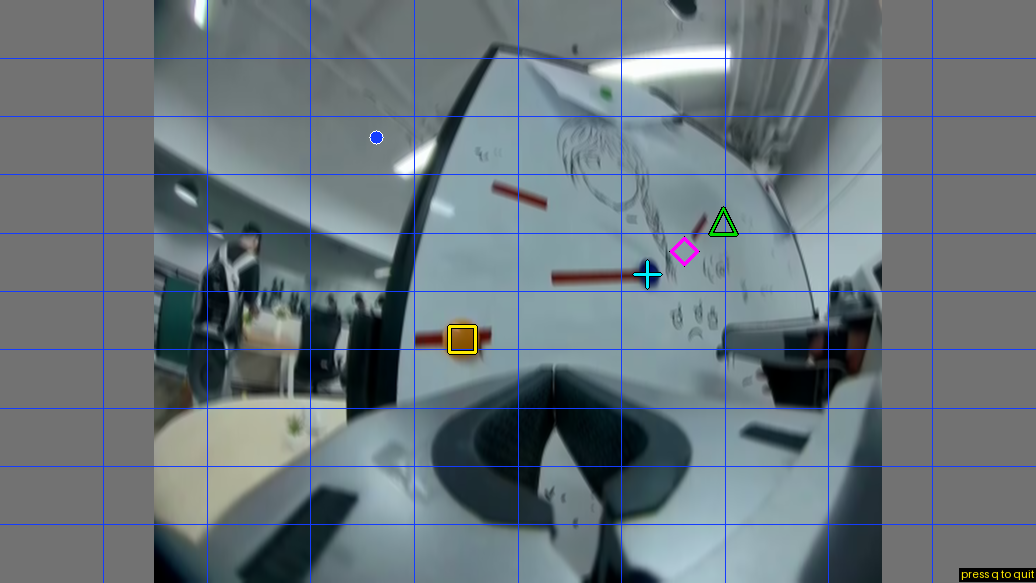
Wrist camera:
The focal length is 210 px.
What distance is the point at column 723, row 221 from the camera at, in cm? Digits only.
28

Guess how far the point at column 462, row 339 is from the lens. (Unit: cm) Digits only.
17

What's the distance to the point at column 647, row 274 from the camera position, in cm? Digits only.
21

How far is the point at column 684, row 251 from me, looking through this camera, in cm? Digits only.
24

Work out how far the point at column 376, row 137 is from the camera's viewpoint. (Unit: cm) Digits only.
205

